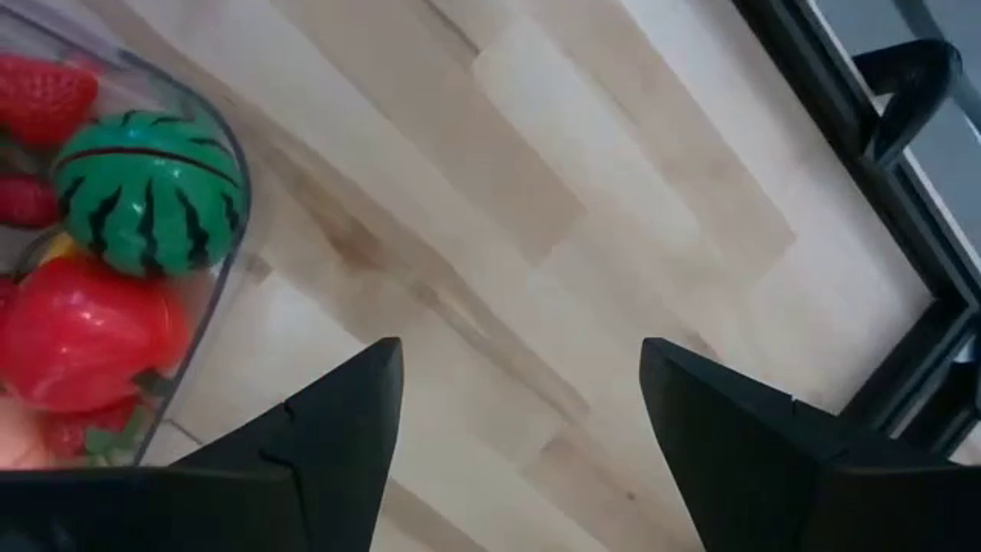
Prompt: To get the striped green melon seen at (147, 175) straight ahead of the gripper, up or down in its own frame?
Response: up

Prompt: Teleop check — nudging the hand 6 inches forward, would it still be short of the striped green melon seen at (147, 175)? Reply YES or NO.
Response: NO

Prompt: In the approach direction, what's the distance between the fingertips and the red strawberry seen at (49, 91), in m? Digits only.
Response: 0.101

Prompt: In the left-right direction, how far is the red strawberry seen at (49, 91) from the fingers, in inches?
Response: left by 6.9

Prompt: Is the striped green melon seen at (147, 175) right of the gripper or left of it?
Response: left

